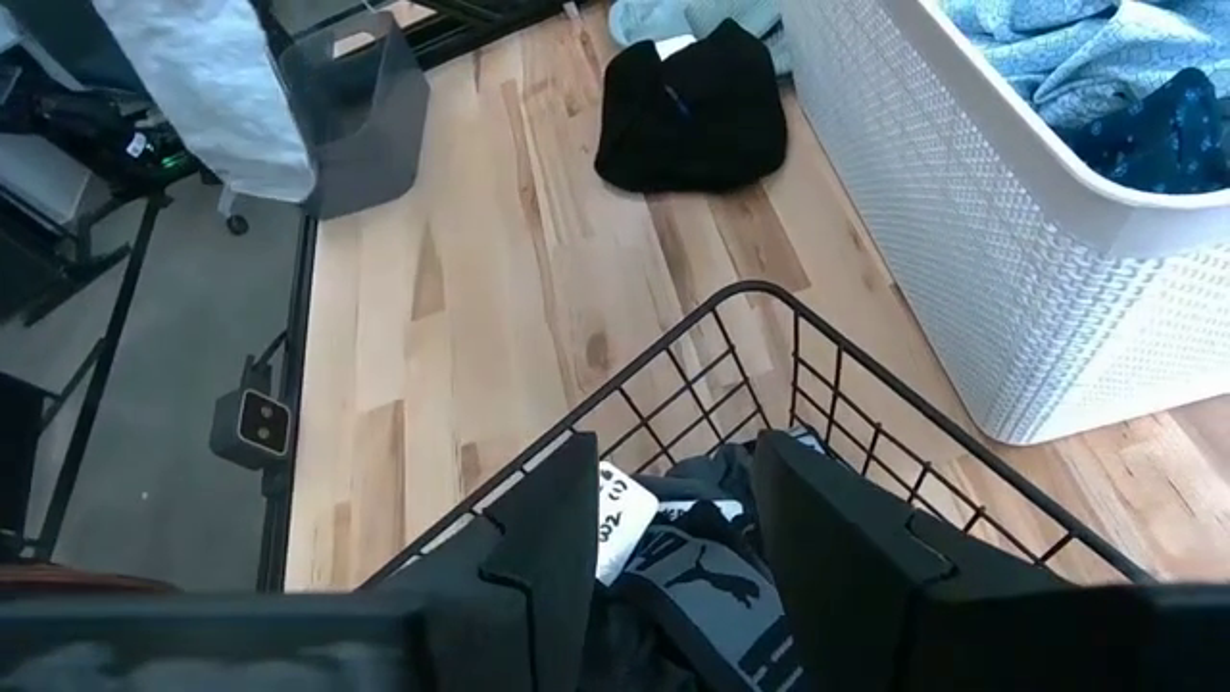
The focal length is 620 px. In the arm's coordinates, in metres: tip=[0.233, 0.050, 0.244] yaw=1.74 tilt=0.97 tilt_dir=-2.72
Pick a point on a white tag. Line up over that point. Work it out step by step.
White tag: at (625, 500)
Where the gripper would land: (820, 641)
Error right in the picture ≈ -0.067 m
Error up in the picture ≈ 0.047 m
Picture right, in the arm's axes = (cos(yaw), sin(yaw)) = (cos(1.74), sin(1.74)) = (-0.168, 0.986)
Picture up, in the arm's axes = (-sin(yaw), cos(yaw)) = (-0.986, -0.168)
Move = error right * picture right + error up * picture up = -0.067 * (-0.168, 0.986) + 0.047 * (-0.986, -0.168) = (-0.035, -0.074) m
Goal = tip + move = (0.233, 0.050) + (-0.035, -0.074) = (0.198, -0.024) m
Length of the move = sqrt((-0.035)^2 + (-0.074)^2) = 0.082 m
Already lined up (within 0.02 m)? 0.082 >= 0.02, so no
